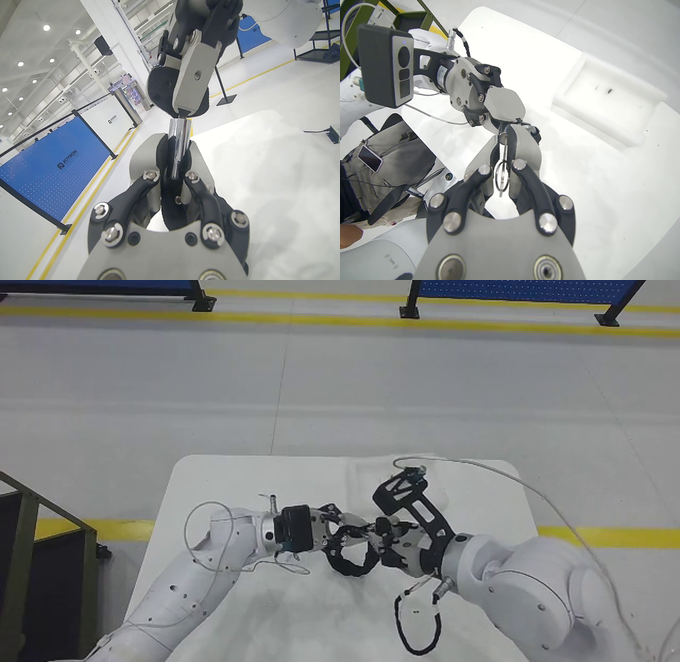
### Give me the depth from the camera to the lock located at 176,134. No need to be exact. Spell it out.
four inches

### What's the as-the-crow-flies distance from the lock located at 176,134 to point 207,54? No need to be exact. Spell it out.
two inches

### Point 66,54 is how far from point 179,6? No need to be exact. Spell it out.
two hundred seventy-nine inches

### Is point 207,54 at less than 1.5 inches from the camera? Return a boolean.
false

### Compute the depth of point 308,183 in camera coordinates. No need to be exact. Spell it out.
eleven inches

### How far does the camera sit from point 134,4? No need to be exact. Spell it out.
one hundred seventy-two inches

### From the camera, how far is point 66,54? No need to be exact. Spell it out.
one hundred ninety-three inches

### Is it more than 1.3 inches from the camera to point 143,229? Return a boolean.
true

